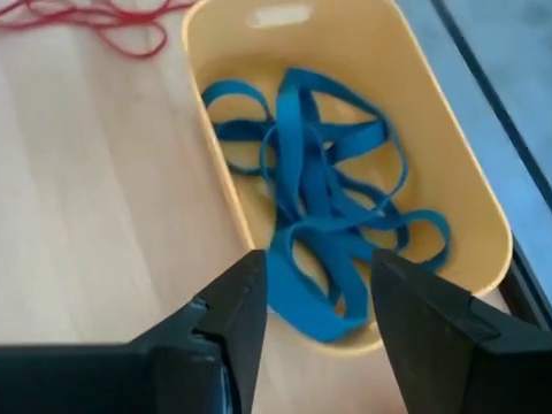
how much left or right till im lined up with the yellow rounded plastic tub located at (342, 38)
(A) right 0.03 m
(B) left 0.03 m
A
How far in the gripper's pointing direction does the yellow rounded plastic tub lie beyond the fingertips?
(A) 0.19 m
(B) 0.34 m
A
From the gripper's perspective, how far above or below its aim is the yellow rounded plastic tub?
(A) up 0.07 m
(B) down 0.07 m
A
